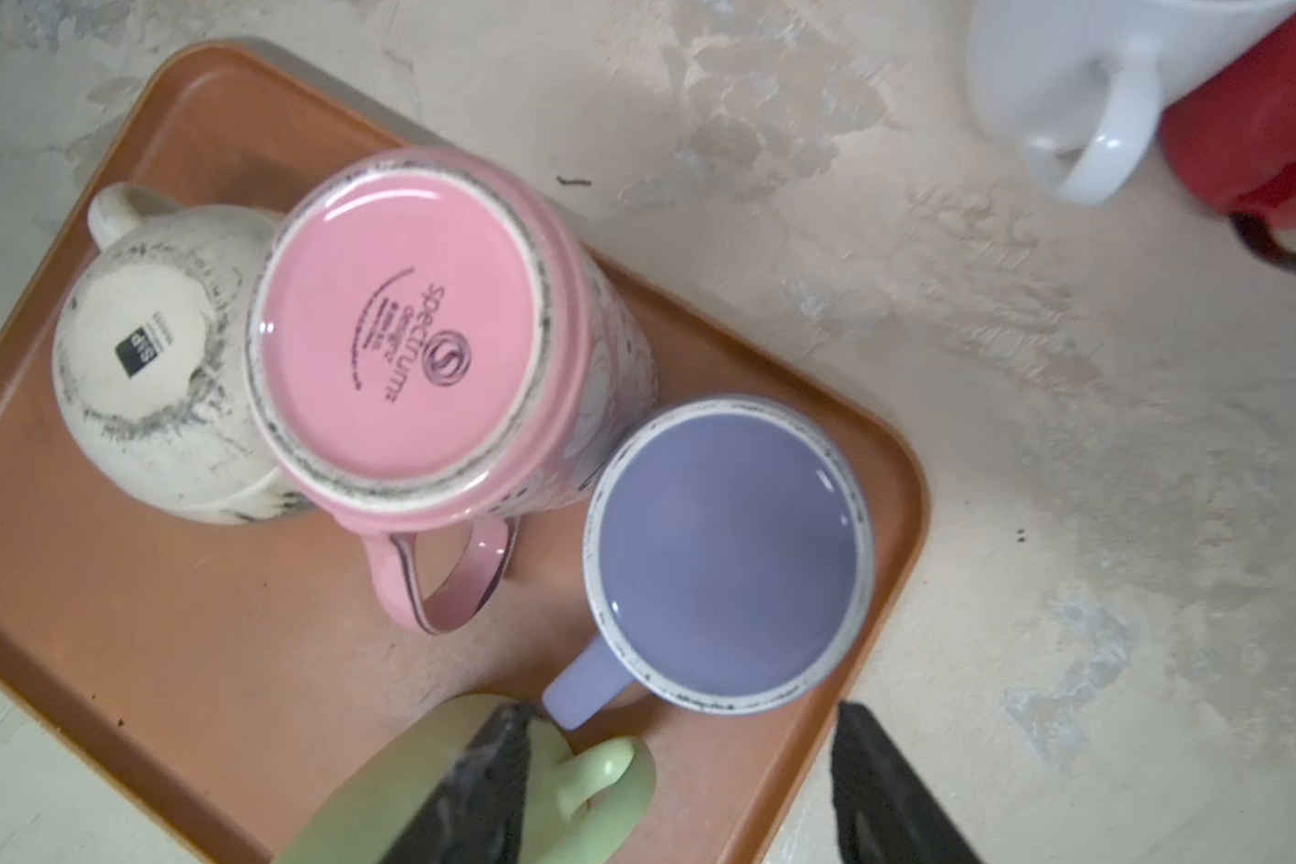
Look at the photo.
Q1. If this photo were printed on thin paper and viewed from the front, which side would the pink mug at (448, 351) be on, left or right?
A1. left

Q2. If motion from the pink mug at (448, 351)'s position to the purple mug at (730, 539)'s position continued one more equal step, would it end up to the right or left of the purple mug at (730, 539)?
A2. right

